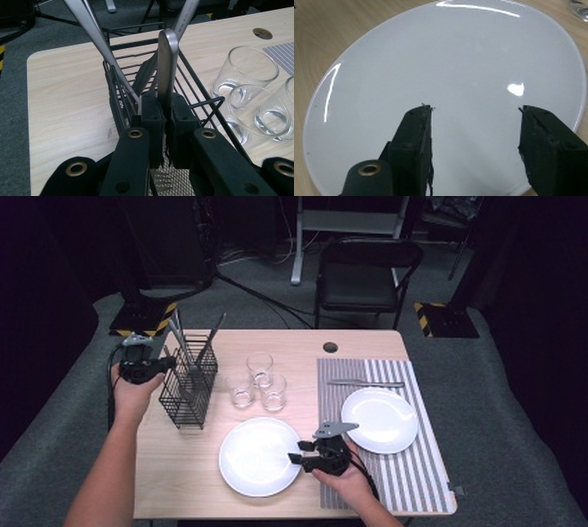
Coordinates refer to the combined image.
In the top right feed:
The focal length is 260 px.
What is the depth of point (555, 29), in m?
0.188
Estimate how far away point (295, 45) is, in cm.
31.6
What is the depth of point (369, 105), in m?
0.211
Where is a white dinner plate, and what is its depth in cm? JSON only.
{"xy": [452, 73], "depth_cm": 21.3}
